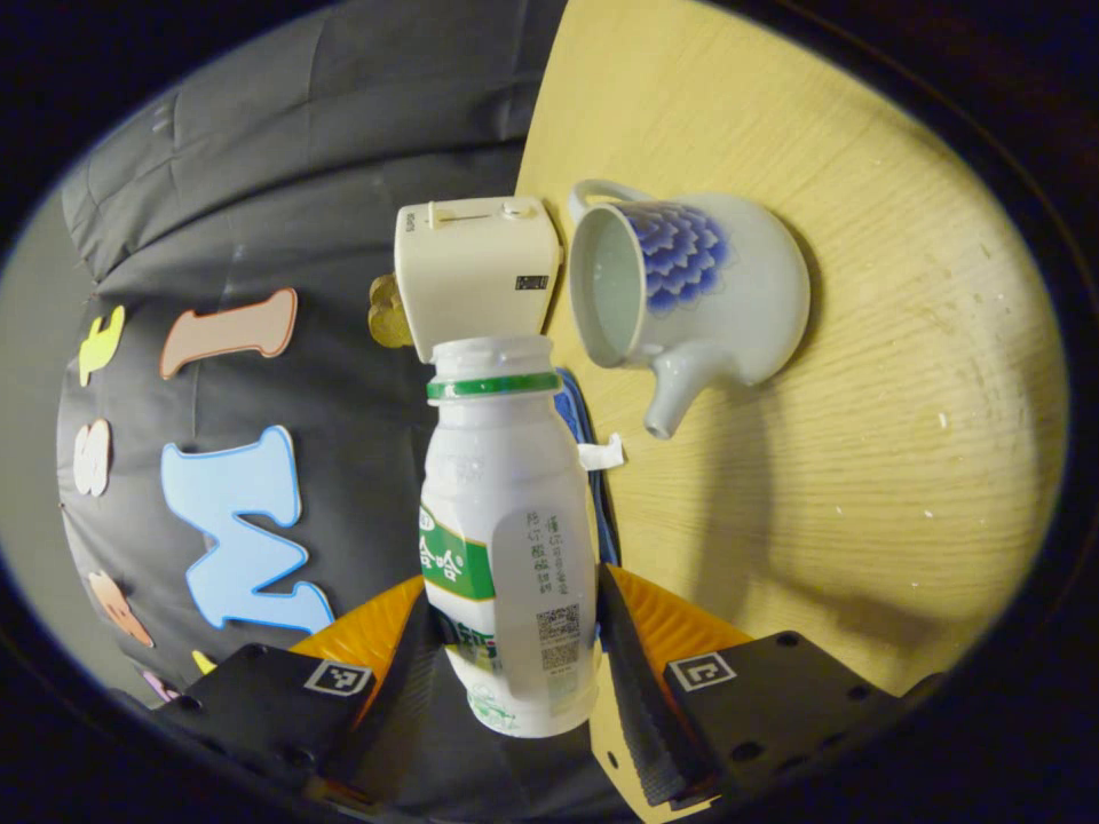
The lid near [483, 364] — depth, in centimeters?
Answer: That's 9.1 centimeters.
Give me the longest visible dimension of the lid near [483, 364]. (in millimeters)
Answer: Around 30 millimeters long.
